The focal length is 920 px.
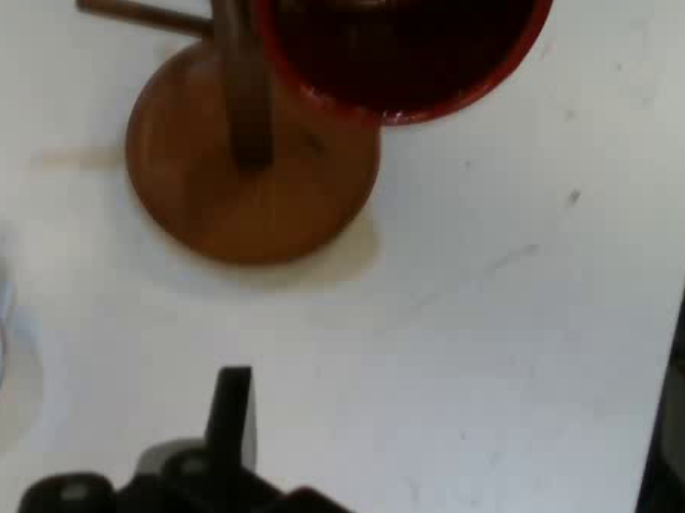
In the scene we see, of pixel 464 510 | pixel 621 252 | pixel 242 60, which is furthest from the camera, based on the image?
pixel 621 252

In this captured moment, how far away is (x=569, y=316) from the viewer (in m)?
0.521

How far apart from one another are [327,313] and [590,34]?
24.0 cm

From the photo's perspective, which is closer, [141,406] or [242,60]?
[242,60]

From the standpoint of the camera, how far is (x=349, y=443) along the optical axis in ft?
1.633

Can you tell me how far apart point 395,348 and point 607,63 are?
0.221m

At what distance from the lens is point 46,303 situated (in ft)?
1.713

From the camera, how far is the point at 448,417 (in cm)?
50.3

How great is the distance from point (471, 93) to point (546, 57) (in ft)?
0.882

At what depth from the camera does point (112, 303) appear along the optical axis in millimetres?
522

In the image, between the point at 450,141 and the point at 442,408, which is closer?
the point at 442,408

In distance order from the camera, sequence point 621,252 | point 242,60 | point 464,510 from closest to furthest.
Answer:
point 242,60
point 464,510
point 621,252

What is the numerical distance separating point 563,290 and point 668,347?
0.202 feet

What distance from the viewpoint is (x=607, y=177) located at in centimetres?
54.8

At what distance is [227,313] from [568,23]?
0.276m

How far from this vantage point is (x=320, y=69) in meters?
0.336

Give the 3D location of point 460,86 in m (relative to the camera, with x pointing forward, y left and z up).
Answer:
(0.328, -0.042, 0.060)

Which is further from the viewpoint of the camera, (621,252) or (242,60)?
(621,252)

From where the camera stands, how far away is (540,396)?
50.7 cm

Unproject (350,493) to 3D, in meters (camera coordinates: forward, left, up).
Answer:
(0.490, -0.004, -0.124)

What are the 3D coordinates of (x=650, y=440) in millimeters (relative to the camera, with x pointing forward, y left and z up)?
(504, -161, -97)

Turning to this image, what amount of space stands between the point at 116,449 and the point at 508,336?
222 millimetres

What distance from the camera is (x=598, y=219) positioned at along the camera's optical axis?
0.540 metres
